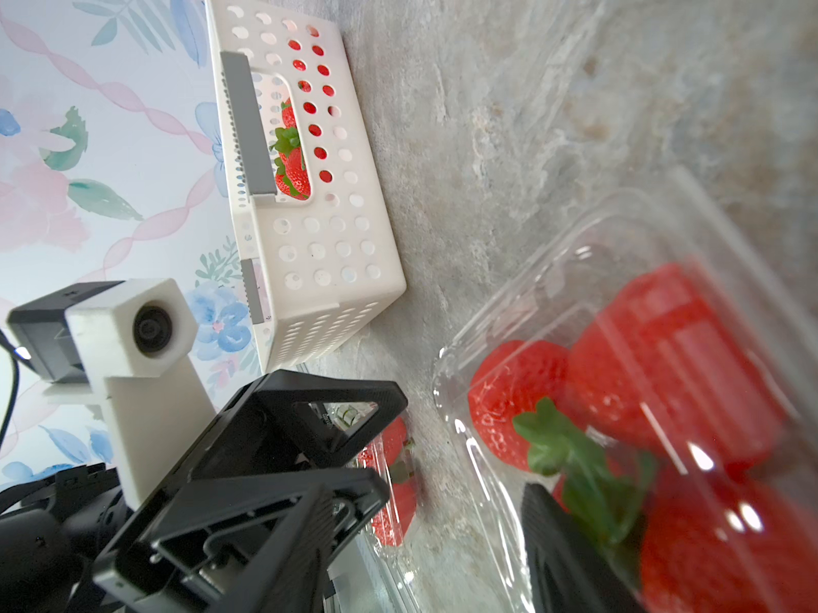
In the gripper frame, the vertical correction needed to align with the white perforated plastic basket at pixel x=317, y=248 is 3 centimeters up.
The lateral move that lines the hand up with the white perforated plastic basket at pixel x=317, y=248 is 7 centimeters left.
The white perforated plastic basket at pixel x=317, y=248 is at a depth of 19 centimeters.
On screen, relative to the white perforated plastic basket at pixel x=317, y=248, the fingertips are lower.
